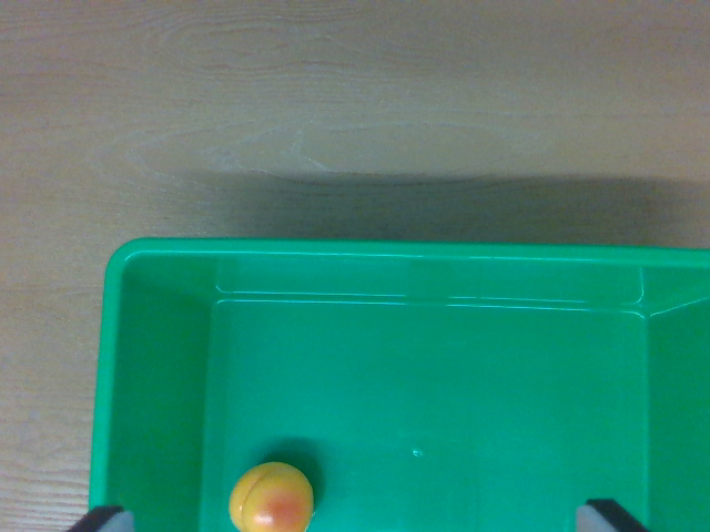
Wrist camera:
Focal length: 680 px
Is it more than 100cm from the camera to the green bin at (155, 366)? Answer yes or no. No
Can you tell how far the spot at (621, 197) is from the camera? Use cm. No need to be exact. Roughly 54cm
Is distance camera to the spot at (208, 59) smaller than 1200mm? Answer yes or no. Yes
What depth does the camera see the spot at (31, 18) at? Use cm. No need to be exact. Roughly 60cm
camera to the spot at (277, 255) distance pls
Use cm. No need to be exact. Roughly 43cm
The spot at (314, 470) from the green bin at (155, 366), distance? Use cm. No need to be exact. Roughly 15cm
